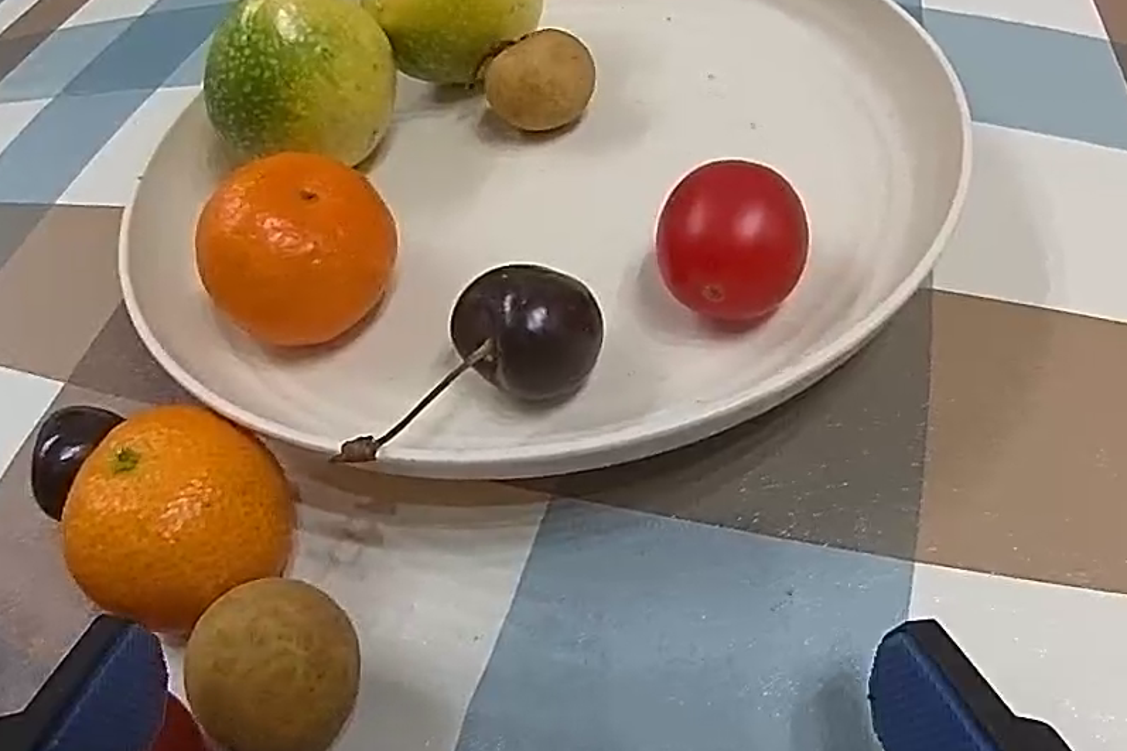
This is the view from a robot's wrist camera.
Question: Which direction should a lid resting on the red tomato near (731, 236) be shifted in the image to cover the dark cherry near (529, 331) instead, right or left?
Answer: left

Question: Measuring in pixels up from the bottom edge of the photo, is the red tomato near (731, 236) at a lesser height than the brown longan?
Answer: yes

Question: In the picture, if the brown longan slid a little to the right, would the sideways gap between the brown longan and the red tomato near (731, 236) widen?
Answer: no

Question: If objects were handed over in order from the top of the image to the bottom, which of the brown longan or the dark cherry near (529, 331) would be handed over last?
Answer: the dark cherry

